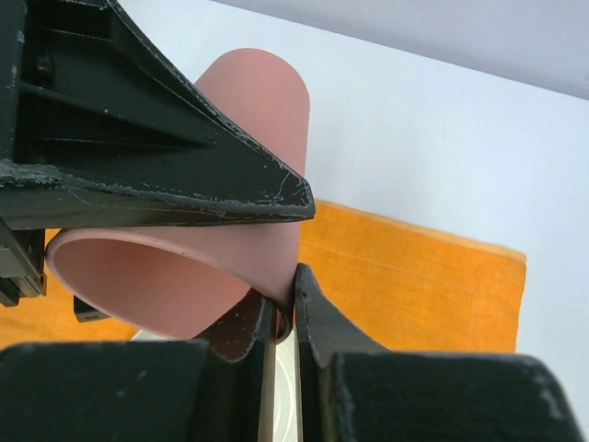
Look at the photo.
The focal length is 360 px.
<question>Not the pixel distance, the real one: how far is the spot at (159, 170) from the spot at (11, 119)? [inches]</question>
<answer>My estimate is 1.3 in.</answer>
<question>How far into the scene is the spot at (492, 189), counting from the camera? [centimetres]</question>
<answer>The spot at (492, 189) sits about 41.4 cm away.</answer>
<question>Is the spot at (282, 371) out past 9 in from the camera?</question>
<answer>no</answer>
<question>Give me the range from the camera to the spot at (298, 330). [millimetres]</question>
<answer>About 86 mm.</answer>
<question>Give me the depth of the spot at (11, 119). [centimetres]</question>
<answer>It's roughly 7.5 cm from the lens.</answer>
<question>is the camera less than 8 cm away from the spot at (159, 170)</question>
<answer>no</answer>
